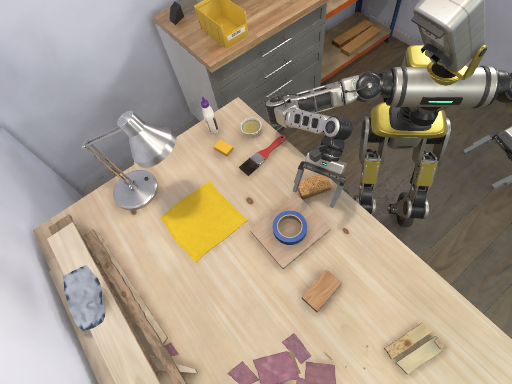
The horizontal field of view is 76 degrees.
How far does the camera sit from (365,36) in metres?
2.703

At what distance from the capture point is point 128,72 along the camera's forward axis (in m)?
1.978

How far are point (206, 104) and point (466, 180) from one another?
5.905ft

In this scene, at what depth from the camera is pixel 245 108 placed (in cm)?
139.9

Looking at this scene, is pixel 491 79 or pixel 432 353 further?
pixel 491 79

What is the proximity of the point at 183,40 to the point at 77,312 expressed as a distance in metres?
1.350

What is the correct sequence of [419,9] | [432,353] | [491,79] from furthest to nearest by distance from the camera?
[491,79] > [432,353] > [419,9]

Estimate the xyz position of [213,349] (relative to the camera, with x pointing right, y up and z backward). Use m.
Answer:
(-0.123, -0.455, -0.952)

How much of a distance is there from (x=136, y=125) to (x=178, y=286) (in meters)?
0.523

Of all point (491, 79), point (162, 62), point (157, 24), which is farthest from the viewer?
point (162, 62)

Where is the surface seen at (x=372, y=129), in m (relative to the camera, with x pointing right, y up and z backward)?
(0.485, 0.260, -1.373)

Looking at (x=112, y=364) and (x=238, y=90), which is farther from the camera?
(x=238, y=90)

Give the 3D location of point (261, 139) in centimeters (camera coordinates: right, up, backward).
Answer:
(2.2, 20.8, -130.8)

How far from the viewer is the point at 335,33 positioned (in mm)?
2821

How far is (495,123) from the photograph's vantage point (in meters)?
2.314

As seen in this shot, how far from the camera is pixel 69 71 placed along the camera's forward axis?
5.787ft

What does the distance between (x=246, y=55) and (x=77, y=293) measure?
1343mm

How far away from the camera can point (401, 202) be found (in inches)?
65.85

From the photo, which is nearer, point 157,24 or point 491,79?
point 491,79

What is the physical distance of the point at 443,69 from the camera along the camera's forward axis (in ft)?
3.269

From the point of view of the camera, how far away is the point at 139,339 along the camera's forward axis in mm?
951

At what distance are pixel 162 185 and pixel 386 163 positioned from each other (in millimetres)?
1607

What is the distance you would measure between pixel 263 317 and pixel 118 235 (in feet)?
1.921
